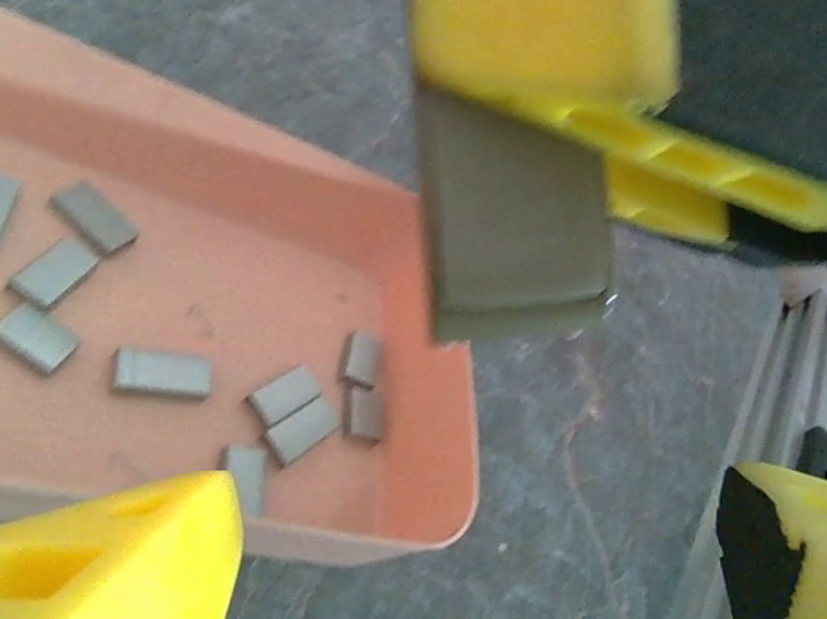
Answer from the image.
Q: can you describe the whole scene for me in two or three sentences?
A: a pinkish-orange plastic tray sits on a dark grey, marbled-looking surface, with a number of small grey rectangular blocks scattered inside it. yellow and black gripper parts show around the edges of the view, and another grey block is up close near the top. there's also a metal rail-like thing on the right side.
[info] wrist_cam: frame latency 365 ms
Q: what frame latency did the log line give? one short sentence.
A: the frame latency was 365 ms.
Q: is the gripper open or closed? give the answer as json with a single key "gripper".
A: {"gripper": "open"}
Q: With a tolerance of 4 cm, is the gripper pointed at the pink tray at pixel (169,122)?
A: No.
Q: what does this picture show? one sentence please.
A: it's a close-up view past yellow gripper parts of a pinkish-orange tray holding small grey blocks on a dark, stone-like surface.
